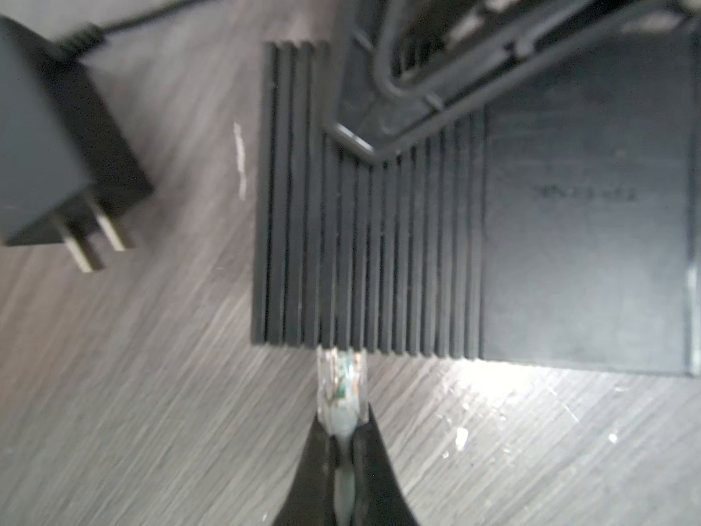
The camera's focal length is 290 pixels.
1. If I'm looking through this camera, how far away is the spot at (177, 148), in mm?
Estimated at 99 mm.
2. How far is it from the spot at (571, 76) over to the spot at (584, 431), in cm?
That's roughly 10.3 cm.
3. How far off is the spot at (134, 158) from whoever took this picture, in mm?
100 mm.
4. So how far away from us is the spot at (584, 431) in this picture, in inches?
It's about 4.0 in away.
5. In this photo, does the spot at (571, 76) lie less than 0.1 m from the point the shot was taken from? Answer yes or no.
Yes
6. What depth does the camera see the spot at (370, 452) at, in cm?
Maybe 7.2 cm.
